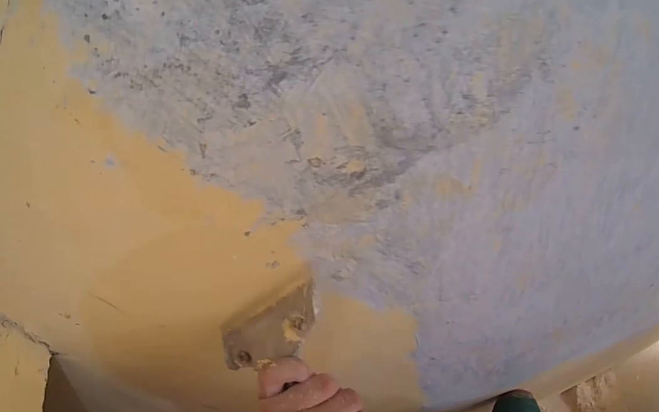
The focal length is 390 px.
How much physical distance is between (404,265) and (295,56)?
0.16 metres

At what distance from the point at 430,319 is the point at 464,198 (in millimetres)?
143

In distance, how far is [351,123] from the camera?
162 millimetres

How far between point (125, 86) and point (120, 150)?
3.4 cm

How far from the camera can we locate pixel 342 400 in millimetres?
232

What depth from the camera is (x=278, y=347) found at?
9.42 inches

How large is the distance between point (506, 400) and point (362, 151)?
0.73 metres

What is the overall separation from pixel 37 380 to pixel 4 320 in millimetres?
69

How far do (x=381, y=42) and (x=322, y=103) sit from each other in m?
0.04

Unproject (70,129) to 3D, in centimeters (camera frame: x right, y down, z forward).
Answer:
(-11.1, -3.4, 13.7)

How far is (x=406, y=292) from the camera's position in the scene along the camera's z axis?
270 mm

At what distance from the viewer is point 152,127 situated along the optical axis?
146mm

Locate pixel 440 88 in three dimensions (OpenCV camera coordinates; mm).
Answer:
(48, -50, 154)

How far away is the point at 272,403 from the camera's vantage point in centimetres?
23.0

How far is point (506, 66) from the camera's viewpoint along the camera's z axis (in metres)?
0.15

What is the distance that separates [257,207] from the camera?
18.9cm

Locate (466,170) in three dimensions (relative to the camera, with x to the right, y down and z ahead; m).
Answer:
(0.071, -0.019, 0.191)

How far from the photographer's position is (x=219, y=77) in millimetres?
136
